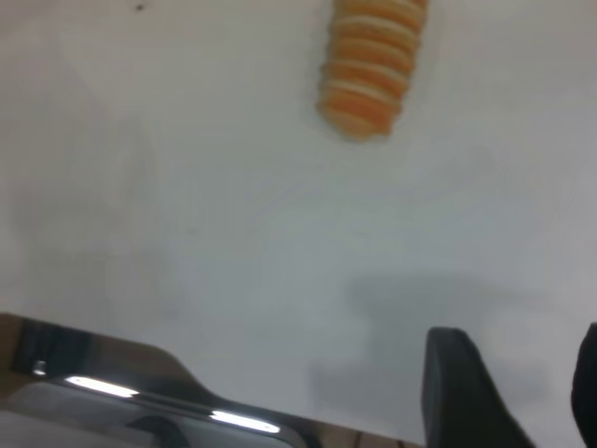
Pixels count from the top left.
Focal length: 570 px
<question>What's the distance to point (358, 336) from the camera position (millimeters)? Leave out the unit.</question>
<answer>399</answer>
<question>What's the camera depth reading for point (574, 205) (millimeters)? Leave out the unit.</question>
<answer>402</answer>
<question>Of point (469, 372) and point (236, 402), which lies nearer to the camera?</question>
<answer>point (469, 372)</answer>
